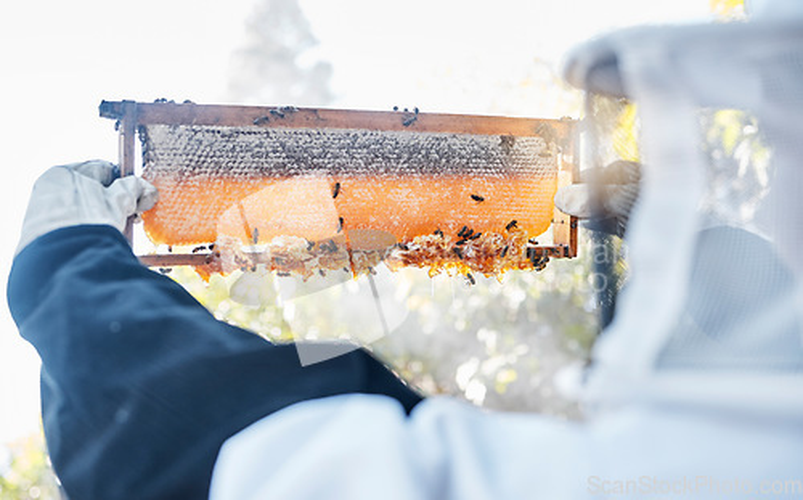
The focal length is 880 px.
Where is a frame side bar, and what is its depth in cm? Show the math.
Location: (127, 150)
Opposite edges: (126, 102), (129, 243)
Size in the image = √((129 − 126)² + (243 − 102)²) = 141 px
Actual size ≈ 13.6 cm
Distance = focal length × actual size / size in the image = 880 × 13.6 / 141 = 84.9 cm
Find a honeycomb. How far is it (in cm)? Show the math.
Location: (352, 193)
Opposite edges: (143, 174), (551, 203)
Size in the image = √((551 − 143)² + (203 − 174)²) = 409 px
Actual size ≈ 43.3 cm
Distance = focal length × actual size / size in the image = 880 × 43.3 / 409 = 93.2 cm
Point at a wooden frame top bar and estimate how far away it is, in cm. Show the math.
Location: (334, 118)
Opposite edges: (100, 111), (572, 127)
Size in the image = √((572 − 100)² + (127 − 111)²) = 472 px
Actual size ≈ 48.3 cm
Distance = focal length × actual size / size in the image = 880 × 48.3 / 472 = 90.1 cm
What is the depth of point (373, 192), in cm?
93.4
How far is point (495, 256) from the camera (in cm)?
93.7
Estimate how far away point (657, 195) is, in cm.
44.4
